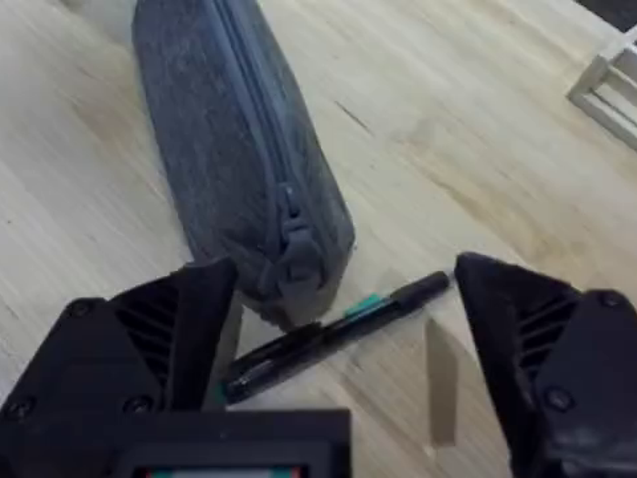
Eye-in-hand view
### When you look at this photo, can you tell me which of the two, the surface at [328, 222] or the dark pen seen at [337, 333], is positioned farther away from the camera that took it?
The dark pen seen at [337, 333].

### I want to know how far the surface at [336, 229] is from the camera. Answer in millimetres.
202 mm.

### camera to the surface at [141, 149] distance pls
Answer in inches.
11 in.

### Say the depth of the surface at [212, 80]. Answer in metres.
0.20 m.

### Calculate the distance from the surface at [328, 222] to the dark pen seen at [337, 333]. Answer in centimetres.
6 cm.

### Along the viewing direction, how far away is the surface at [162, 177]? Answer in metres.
0.27 m.

